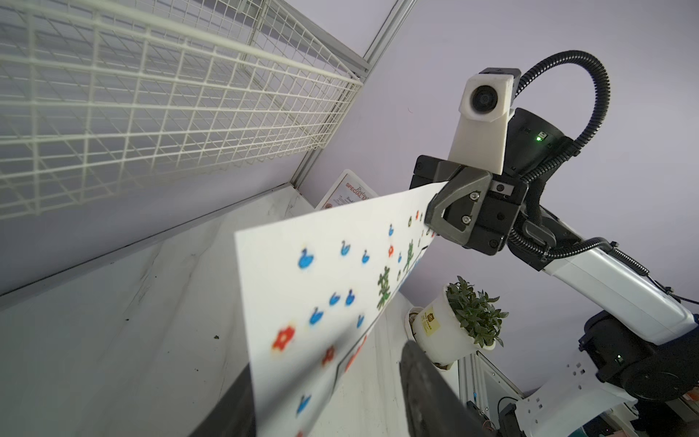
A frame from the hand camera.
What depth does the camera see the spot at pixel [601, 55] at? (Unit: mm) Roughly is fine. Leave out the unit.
507
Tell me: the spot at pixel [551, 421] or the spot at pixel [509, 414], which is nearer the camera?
spot at pixel [551, 421]
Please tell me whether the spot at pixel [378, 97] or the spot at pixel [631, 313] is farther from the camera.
spot at pixel [378, 97]
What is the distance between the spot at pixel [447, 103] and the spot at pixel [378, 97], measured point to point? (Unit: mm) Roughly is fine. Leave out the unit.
186
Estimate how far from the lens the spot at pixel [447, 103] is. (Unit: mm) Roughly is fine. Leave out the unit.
635
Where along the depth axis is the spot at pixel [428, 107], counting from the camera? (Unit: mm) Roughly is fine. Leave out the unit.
654
